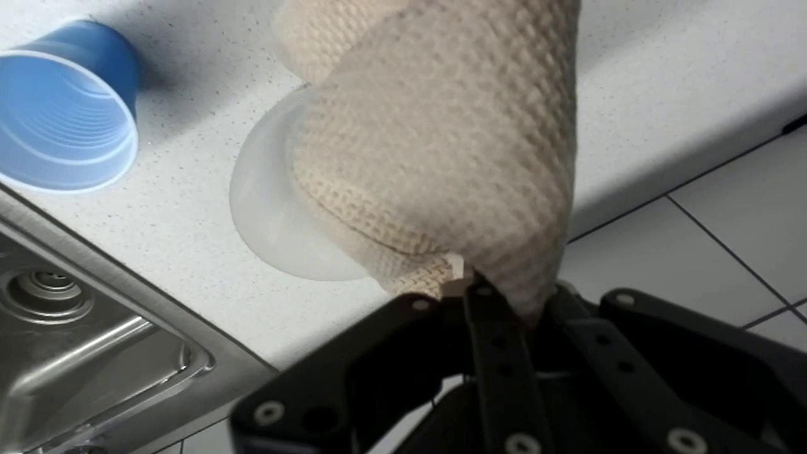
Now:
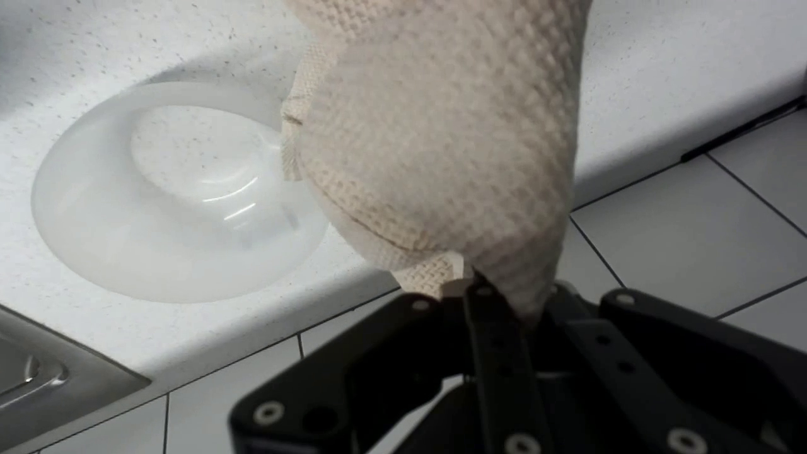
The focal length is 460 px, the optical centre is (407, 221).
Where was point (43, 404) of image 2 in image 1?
[193, 392]
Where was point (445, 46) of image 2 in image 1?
moved
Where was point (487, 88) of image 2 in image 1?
moved
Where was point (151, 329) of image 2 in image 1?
[284, 319]
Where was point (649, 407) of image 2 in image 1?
on the gripper
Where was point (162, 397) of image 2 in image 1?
hidden
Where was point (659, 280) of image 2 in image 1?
[775, 250]
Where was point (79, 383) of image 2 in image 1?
[222, 372]
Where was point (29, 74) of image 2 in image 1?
[214, 88]
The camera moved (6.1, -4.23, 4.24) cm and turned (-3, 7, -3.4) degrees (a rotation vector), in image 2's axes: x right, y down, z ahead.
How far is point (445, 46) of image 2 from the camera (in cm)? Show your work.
In image 1: it moved, so can't triangulate
Depth ~ 11.8 cm
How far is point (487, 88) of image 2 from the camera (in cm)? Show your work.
In image 1: it moved, so can't triangulate
Depth ~ 11.5 cm
